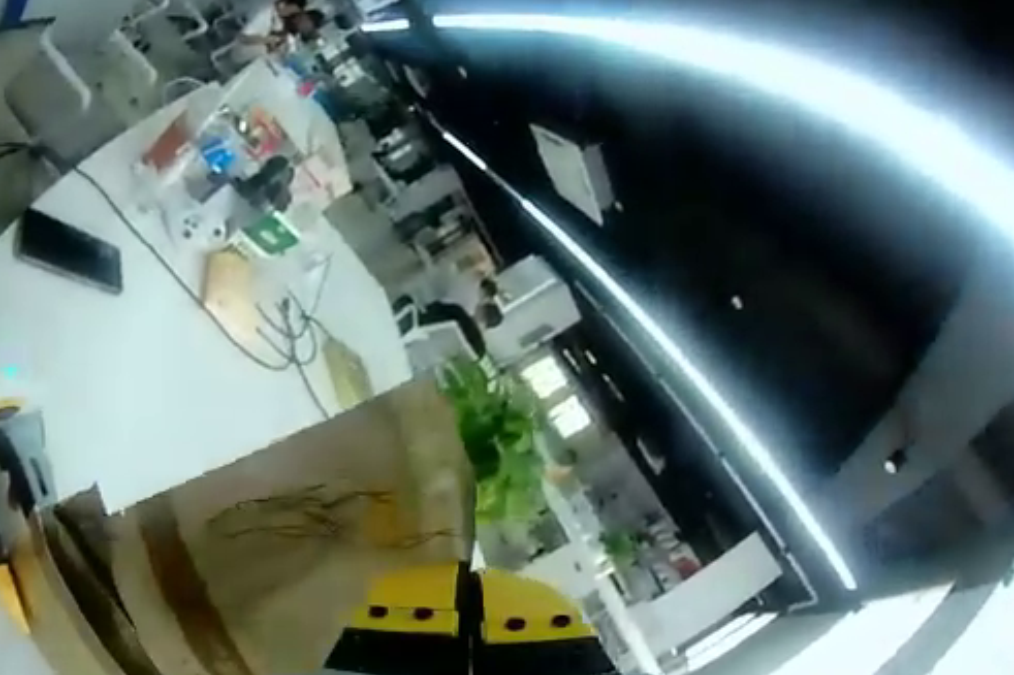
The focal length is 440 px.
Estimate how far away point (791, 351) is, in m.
2.648
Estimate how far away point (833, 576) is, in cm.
310.1
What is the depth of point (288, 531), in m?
0.117
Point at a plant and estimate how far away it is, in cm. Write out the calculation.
Position in the image: (496, 409)
Edge pixels: (482, 369), (522, 518)
Apparent size = √((522 − 482)² + (518 − 369)²) = 154 px
True size ≈ 31.1 cm
Depth = focal length × true size / apparent size = 440 × 31.1 / 154 = 88.9 cm
